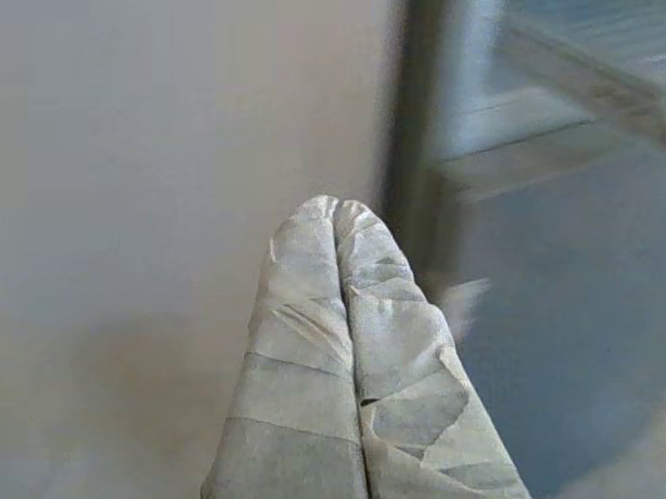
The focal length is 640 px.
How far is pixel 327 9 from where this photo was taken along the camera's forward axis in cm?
41.1

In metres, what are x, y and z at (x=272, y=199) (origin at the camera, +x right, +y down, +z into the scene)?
(-0.050, -0.039, 0.489)

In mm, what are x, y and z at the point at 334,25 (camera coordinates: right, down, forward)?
(-1, -148, 421)

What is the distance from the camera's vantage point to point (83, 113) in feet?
1.249

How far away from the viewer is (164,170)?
16.97 inches

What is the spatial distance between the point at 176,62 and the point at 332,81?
0.373 feet

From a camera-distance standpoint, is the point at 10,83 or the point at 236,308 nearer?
the point at 10,83

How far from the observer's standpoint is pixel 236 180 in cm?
46.3

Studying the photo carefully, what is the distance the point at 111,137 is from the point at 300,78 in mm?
134

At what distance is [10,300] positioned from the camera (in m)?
0.442

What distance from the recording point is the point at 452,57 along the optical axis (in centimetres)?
48.7

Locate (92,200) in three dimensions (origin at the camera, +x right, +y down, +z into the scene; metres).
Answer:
(-0.168, -0.034, 0.422)

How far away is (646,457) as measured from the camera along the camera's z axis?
4.120ft

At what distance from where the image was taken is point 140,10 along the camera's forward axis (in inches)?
14.09

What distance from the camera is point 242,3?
1.257 feet

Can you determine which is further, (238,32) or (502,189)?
(502,189)

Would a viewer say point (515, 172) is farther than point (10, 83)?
Yes

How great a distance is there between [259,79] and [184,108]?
2.13 inches

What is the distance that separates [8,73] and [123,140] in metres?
0.081

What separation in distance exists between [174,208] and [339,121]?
138 mm

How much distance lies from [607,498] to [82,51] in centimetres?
120.2
